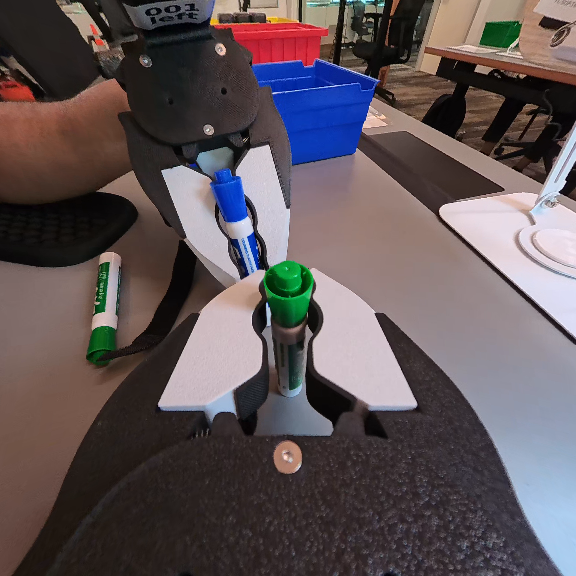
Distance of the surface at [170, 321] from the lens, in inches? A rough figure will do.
About 8 inches from the camera.
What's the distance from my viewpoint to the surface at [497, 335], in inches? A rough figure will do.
The camera is 8 inches from the surface at [497, 335].
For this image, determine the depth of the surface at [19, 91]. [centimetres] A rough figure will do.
277 centimetres.
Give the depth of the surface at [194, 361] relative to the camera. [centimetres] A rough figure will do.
About 7 centimetres.
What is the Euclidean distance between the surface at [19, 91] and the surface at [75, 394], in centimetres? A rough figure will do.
The distance is about 455 centimetres.
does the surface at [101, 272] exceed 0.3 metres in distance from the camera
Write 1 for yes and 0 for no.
0
